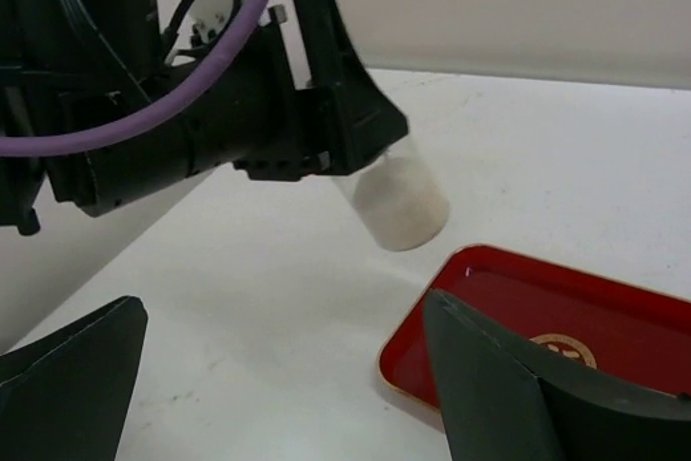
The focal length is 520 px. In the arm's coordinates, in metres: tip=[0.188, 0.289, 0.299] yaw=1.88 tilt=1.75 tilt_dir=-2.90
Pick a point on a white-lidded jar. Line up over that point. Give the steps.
White-lidded jar: pixel (396, 198)
Where the gripper would land: below the picture
Gap right in the picture ≈ 0.033 m
Gap up in the picture ≈ 0.207 m
Picture right, in the arm's axes = (cos(yaw), sin(yaw)) = (cos(1.88), sin(1.88)) = (-0.304, 0.953)
Picture up, in the arm's axes = (-sin(yaw), cos(yaw)) = (-0.953, -0.304)
Move = gap right * picture right + gap up * picture up = 0.033 * (-0.304, 0.953) + 0.207 * (-0.953, -0.304) = (-0.207, -0.031) m
New position = tip + move = (0.188, 0.289) + (-0.207, -0.031) = (-0.019, 0.258) m
Length of the move = sqrt((-0.207)^2 + (-0.031)^2) = 0.209 m
Lined up before moving (within 0.02 m)? 0.209 >= 0.02, so no
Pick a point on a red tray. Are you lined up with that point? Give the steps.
Red tray: pixel (659, 342)
Where the gripper would land: below the picture
Gap right in the picture ≈ 0.187 m
Gap up in the picture ≈ 0.142 m
Picture right, in the arm's axes = (cos(yaw), sin(yaw)) = (cos(1.88), sin(1.88)) = (-0.304, 0.953)
Picture up, in the arm's axes = (-sin(yaw), cos(yaw)) = (-0.953, -0.304)
Move = gap right * picture right + gap up * picture up = 0.187 * (-0.304, 0.953) + 0.142 * (-0.953, -0.304) = (-0.192, 0.135) m
New position = tip + move = (0.188, 0.289) + (-0.192, 0.135) = (-0.004, 0.424) m
Length of the move = sqrt((-0.192)^2 + 0.135^2) = 0.235 m
Lined up (within 0.02 m)? 0.235 >= 0.02, so no
